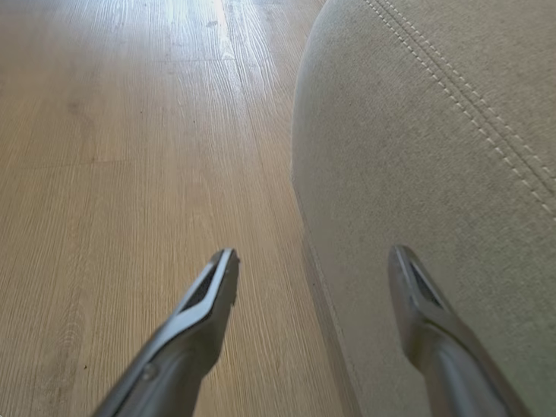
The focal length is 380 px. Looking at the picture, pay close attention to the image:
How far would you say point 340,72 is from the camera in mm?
245

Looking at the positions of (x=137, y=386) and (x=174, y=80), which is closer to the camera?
(x=137, y=386)

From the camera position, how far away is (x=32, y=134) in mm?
642

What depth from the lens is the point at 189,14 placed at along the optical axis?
93.9 centimetres

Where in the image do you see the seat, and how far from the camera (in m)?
(546,153), 0.125 m

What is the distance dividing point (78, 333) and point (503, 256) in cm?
44.2

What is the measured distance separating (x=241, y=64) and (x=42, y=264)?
530 millimetres

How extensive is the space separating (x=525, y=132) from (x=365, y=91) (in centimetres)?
10.1

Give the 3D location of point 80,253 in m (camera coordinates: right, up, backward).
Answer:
(-0.249, -0.057, -0.498)

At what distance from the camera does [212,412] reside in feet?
1.252

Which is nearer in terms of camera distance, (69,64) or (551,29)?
(551,29)

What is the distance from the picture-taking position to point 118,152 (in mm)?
617

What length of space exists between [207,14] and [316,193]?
0.817 meters

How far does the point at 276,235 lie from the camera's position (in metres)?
0.517

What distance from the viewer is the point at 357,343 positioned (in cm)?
26.7

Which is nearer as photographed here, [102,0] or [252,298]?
[252,298]

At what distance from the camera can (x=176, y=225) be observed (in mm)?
527

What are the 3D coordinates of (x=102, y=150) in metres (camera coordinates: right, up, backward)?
(-0.280, 0.094, -0.622)
